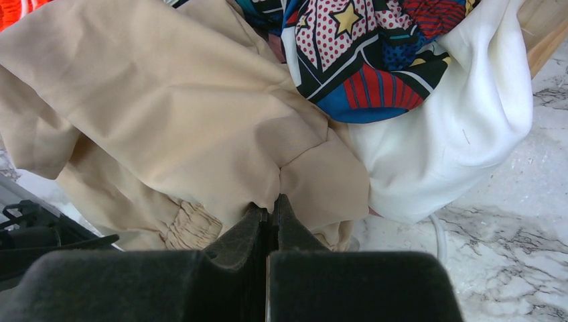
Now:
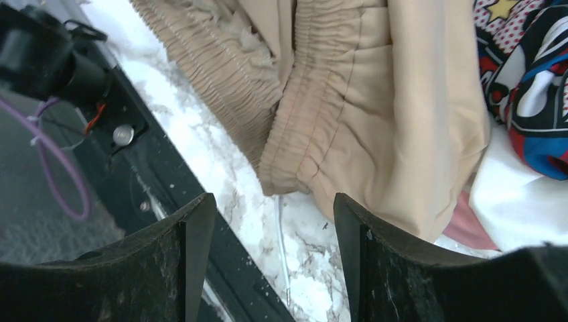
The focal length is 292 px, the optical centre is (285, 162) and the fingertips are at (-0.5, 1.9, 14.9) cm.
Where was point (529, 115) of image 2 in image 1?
[298, 84]
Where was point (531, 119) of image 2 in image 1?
[302, 87]
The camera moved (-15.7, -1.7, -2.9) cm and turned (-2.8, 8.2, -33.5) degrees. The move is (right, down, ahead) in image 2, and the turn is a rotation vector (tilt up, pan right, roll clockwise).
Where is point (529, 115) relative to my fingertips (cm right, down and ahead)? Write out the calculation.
Match in image 1: (298, 84)
Lens distortion: small
With the camera's turn undone = (298, 84) rotated by (2.8, -8.2, 33.5) degrees = (304, 78)
Parallax in x = 304 - 529 = -225 px
Pixels from centre = 304 - 285 = 19 px
Depth = (focal length × move right - pixels from centre × move ahead) / parallax = (292 × (-15.7) - 19 × (-2.9)) / (-225) = (-4584.4 - (-55.1)) / (-225) = -4529.3 / (-225) = 20.1 cm
Right of the camera ≈ 17.1 cm
Down from the camera ≈ -3.3 cm
From the fingertips = (right, down, depth) - fingertips = (17.1, -3.3, 20.1) - (-0.5, 1.9, 14.9) = (17.6, -5.2, 5.2) cm
Would closing now pinch that exact spot? no
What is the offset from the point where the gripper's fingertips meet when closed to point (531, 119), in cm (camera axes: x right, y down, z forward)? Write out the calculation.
Match in image 1: (302, 87)
Lens distortion: small
With the camera's turn undone = (302, 87) rotated by (2.8, -8.2, 33.5) degrees = (305, 83)
Parallax in x = 305 - 531 = -226 px
Pixels from centre = 305 - 285 = 20 px
Depth = (focal length × move right - pixels from centre × move ahead) / parallax = (292 × (-15.7) - 20 × (-2.9)) / (-226) = (-4584.4 - (-58)) / (-226) = -4526.4 / (-226) = 20.0 cm
Right of the camera ≈ 17.1 cm
Down from the camera ≈ -3.0 cm
From the fingertips = (right, down, depth) - fingertips = (17.1, -3.0, 20.0) - (-0.5, 1.9, 14.9) = (17.6, -4.9, 5.1) cm
Would closing now pinch that exact spot? no
